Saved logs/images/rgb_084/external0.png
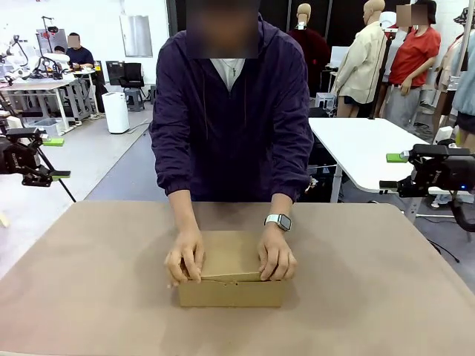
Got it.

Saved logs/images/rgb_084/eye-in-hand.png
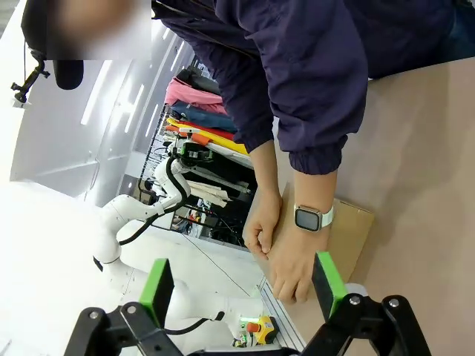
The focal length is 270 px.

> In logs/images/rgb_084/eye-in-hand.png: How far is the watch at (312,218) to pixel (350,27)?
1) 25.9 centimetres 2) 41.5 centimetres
1
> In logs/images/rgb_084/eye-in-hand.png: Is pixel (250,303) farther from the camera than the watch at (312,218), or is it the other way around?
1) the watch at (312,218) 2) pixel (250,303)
2
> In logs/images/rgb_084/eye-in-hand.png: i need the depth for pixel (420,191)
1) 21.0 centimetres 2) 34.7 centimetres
2
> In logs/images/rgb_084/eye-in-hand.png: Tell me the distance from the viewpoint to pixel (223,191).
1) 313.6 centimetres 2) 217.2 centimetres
2
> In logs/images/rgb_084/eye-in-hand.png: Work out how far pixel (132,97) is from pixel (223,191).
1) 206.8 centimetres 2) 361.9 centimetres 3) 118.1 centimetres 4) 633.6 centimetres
2
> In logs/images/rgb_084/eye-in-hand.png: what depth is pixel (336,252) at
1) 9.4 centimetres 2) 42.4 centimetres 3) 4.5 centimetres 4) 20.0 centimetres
2
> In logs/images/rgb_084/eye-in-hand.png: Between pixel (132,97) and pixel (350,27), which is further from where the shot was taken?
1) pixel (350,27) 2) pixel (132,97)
2
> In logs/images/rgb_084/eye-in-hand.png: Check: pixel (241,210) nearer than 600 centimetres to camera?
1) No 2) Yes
2
